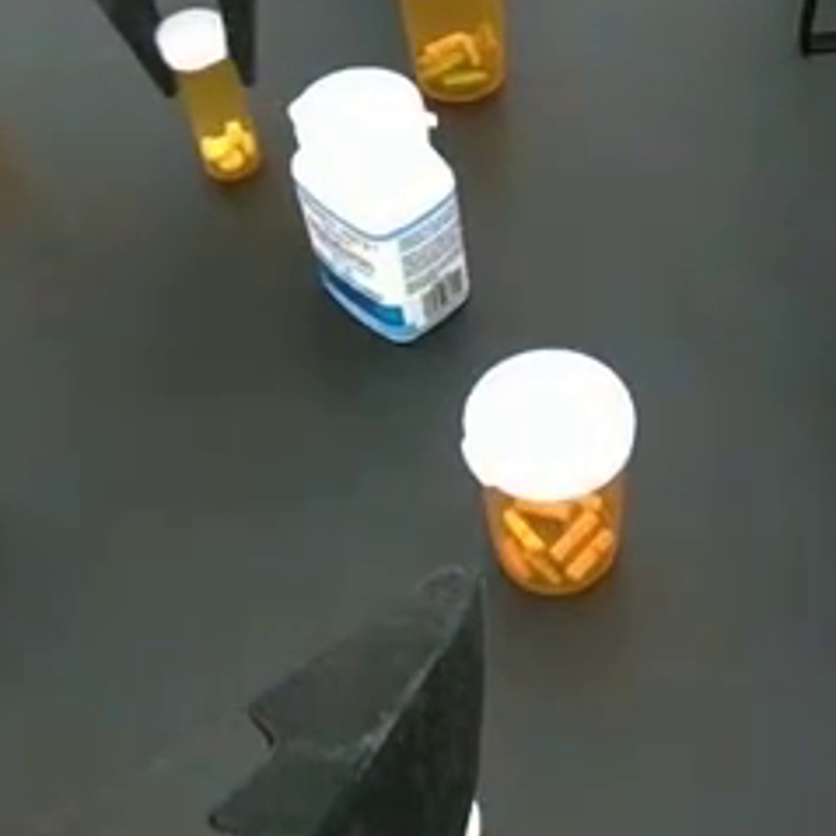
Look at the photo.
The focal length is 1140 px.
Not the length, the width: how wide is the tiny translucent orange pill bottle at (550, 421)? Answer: approximately 0.038 metres
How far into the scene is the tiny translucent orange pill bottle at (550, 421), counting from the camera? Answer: approximately 0.296 metres
